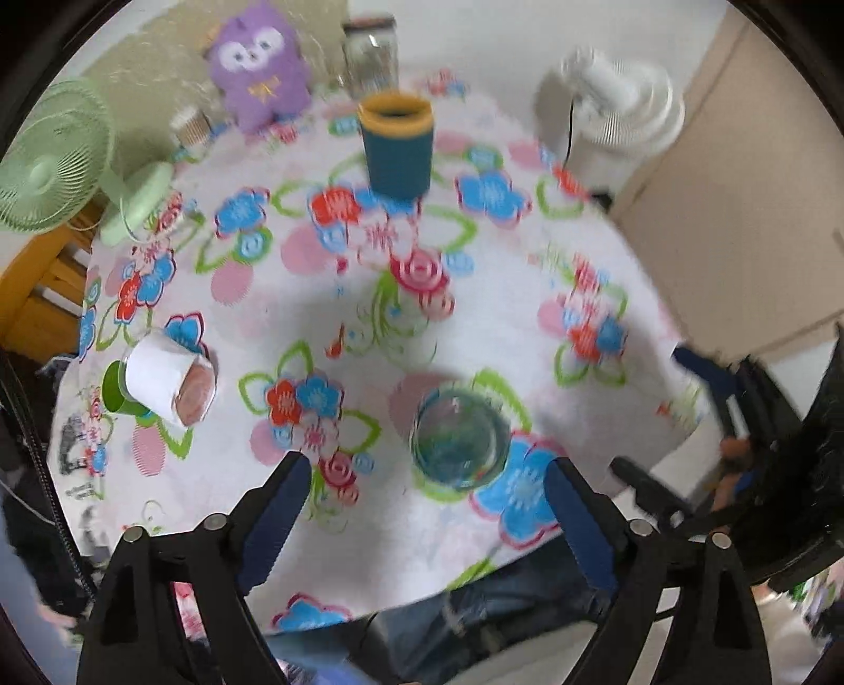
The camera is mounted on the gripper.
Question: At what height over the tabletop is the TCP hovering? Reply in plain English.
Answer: The tips are 4.8 in up.

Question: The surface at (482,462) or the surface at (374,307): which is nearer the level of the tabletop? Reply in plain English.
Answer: It's the surface at (374,307).

